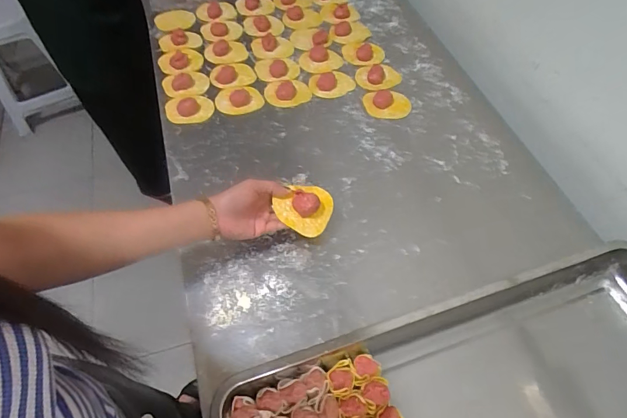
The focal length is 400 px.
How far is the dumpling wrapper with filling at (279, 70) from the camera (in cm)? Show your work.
Edge pixels: (255, 71), (299, 67)
Real span: about 9.1 cm
Apparent span = sqrt((299 - 255)^2 + (71 - 67)^2) = 44 px
Depth = focal length * real span / apparent span = 400 * 9.1 / 44 = 82.7 cm
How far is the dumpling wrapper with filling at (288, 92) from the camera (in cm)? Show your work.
Edge pixels: (264, 97), (311, 92)
Real span: about 9.2 cm
Apparent span = sqrt((311 - 264)^2 + (97 - 92)^2) = 47 px
Depth = focal length * real span / apparent span = 400 * 9.2 / 47 = 78.3 cm
